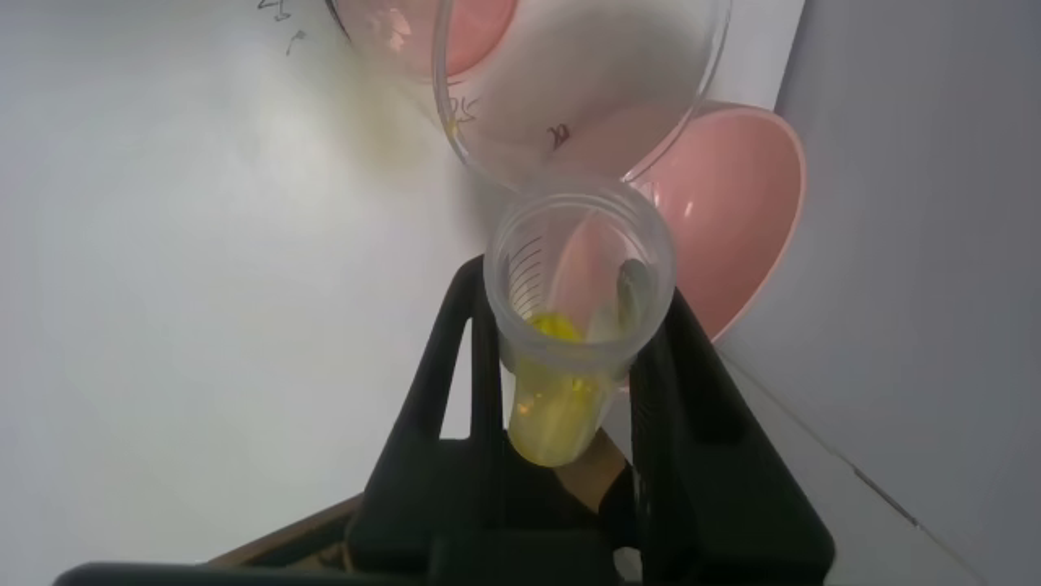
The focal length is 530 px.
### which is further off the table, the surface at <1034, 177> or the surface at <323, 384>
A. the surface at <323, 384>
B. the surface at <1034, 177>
B

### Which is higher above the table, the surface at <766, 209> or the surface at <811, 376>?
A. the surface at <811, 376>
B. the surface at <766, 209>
A

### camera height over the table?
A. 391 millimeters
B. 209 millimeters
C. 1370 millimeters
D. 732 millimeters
B

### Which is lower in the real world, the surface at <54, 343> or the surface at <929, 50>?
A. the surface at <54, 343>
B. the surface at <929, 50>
A

